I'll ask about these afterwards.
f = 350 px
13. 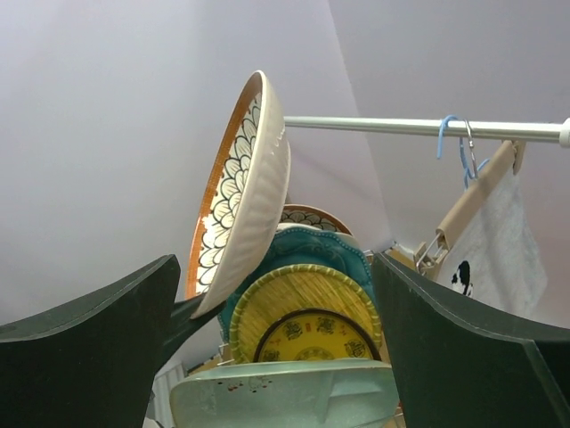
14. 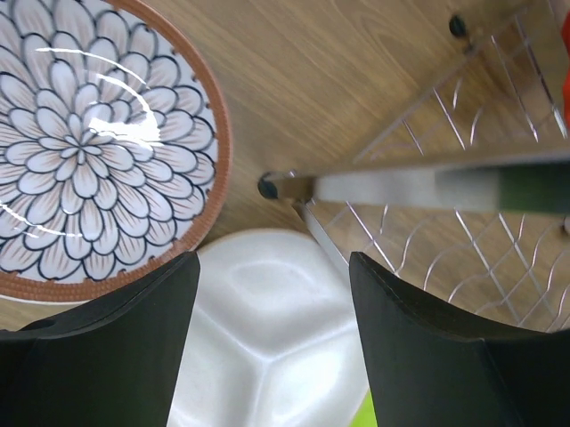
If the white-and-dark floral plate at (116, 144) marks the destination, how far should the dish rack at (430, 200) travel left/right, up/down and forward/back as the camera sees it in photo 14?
0.17 m left, 0.05 m up, 0.13 m forward
